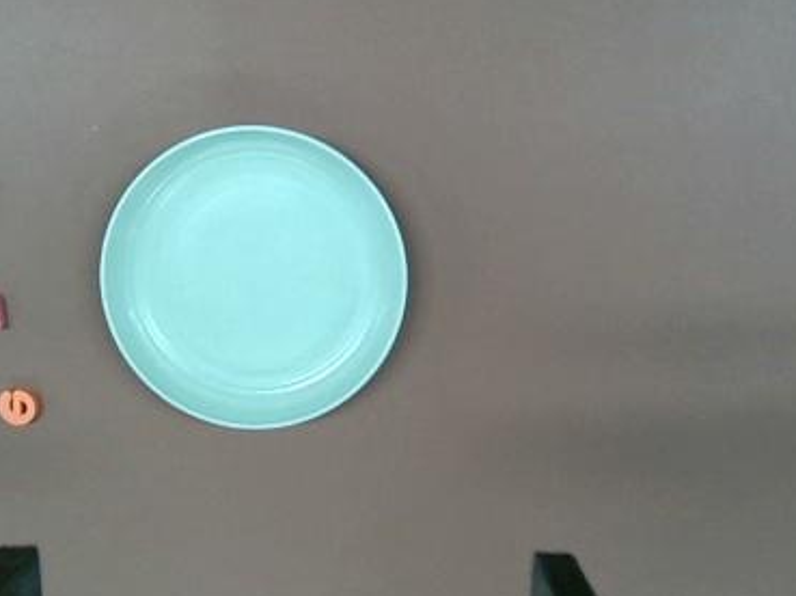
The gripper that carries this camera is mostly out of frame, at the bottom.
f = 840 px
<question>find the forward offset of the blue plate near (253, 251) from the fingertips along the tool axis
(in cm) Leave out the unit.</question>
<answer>39.6</answer>
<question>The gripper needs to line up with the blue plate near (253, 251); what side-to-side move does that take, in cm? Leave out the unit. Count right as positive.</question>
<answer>-4.8</answer>
